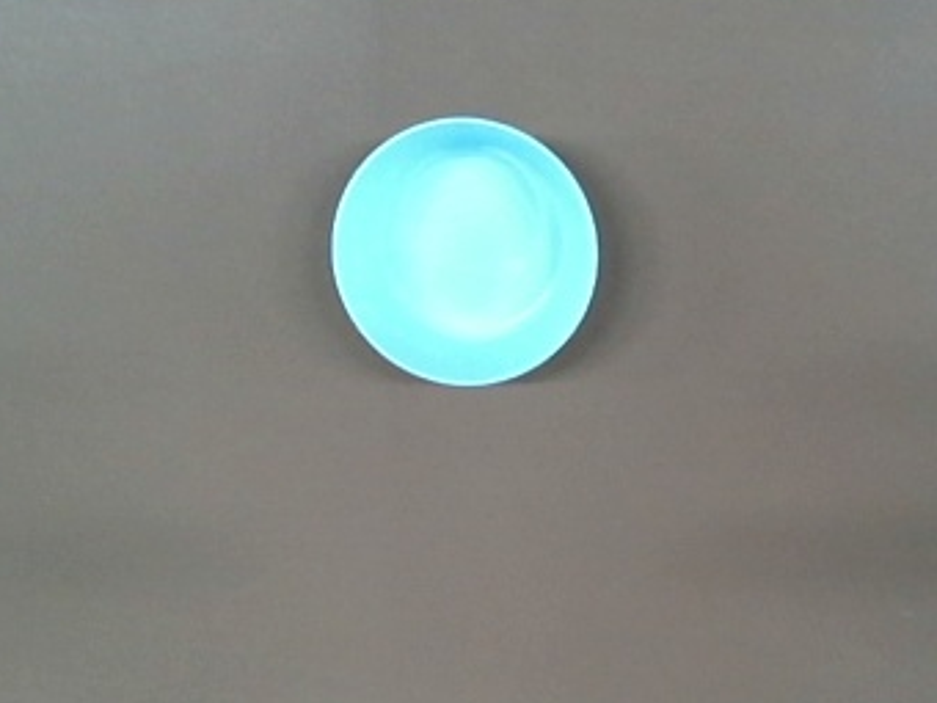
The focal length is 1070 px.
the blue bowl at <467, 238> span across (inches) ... 4.7
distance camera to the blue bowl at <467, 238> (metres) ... 0.518
